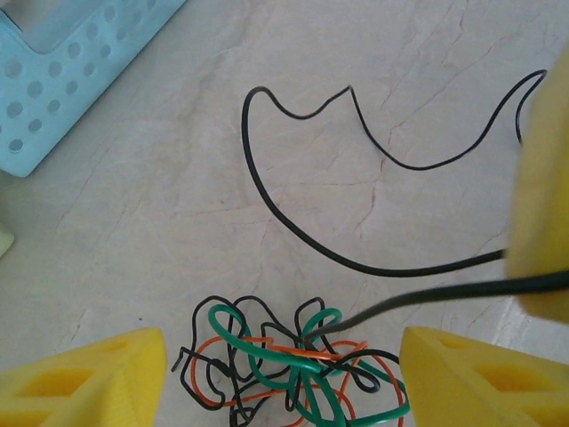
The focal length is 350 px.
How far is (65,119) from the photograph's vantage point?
206 millimetres

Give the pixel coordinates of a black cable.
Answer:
(444, 295)

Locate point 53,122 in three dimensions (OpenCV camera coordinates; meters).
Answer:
(-0.130, -0.053, 0.199)

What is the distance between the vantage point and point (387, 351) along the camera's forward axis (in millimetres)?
172

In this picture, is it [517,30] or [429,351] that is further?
[517,30]

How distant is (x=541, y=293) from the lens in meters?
0.037

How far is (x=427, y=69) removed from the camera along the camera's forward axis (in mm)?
219

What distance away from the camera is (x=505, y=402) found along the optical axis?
5.7cm

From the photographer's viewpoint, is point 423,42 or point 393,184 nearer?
point 393,184

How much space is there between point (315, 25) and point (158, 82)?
0.364 feet

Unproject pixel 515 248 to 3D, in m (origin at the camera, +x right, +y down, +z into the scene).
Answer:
(0.028, 0.004, 0.042)

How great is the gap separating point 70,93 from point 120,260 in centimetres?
10.0

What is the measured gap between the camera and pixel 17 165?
194 millimetres

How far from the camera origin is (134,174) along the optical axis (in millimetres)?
207

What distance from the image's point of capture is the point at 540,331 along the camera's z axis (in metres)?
0.171

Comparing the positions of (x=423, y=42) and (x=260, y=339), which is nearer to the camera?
(x=260, y=339)

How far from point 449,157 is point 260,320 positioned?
0.460 feet

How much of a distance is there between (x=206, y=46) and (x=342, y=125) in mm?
107
